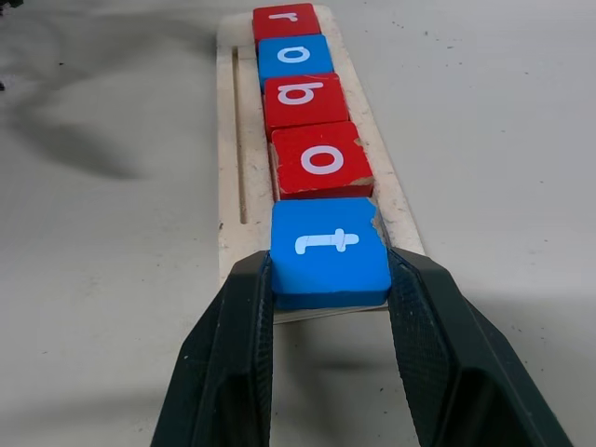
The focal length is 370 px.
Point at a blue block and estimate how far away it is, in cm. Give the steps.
Position in the image: (328, 249)
Endpoints: (271, 255), (386, 250)
Apparent span = sqrt((386 - 271)^2 + (255 - 250)^2) = 115 px
Real span ≈ 3.0 cm
Distance from the camera = focal length * real span / apparent span = 370 * 3.0 / 115 = 9.7 cm
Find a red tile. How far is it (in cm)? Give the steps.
Position in the image: (321, 162)
Endpoints: (275, 167), (365, 158)
Apparent span = sqrt((365 - 275)^2 + (167 - 158)^2) = 90 px
Real span ≈ 3.0 cm
Distance from the camera = focal length * real span / apparent span = 370 * 3.0 / 90 = 12.3 cm
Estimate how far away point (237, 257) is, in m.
0.110
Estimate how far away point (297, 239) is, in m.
0.099
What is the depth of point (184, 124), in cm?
14.8
